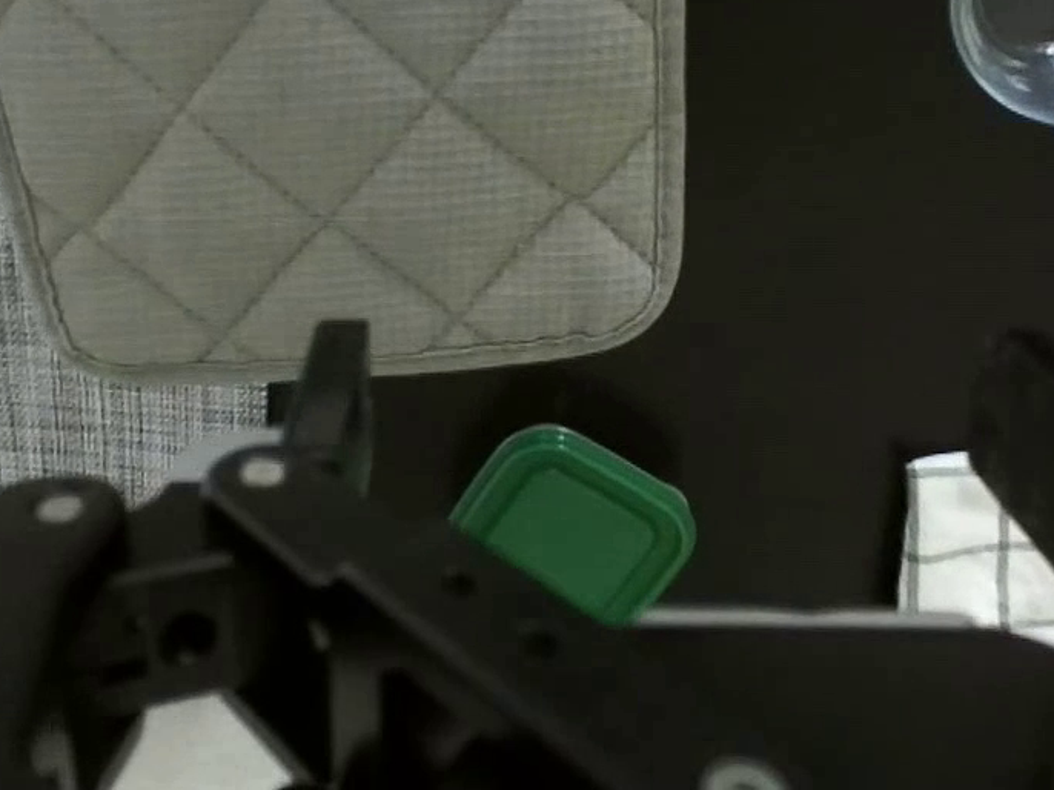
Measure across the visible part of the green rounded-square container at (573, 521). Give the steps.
Physical size ~ 9.4 cm
Opposite edges: (488, 456), (675, 580)
Size in pixels = sqrt((675 - 488)**2 + (580 - 456)**2) = 224 px
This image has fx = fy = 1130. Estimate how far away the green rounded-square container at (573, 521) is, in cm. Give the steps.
Depth = focal length * physical size / size in pixels = 1130 * 9.4 / 224 = 47.4 cm
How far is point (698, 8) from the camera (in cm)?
41.6
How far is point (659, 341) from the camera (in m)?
0.464
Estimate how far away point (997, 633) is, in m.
0.095
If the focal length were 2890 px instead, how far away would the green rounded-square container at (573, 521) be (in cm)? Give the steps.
Depth = focal length * physical size / size in pixels = 2890 * 9.4 / 224 = 121.3 cm
